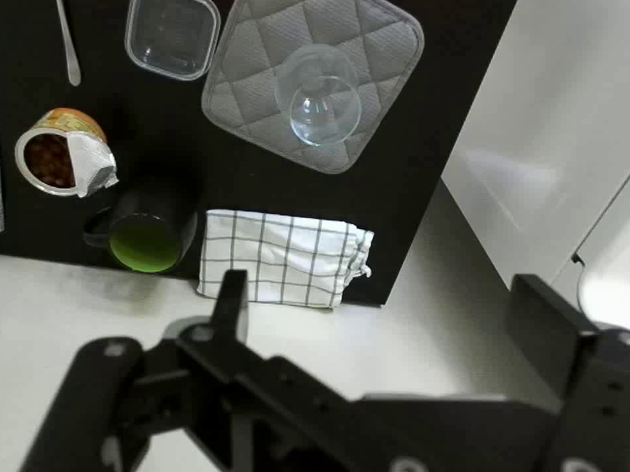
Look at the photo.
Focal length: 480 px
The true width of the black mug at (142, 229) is 9.7 cm.
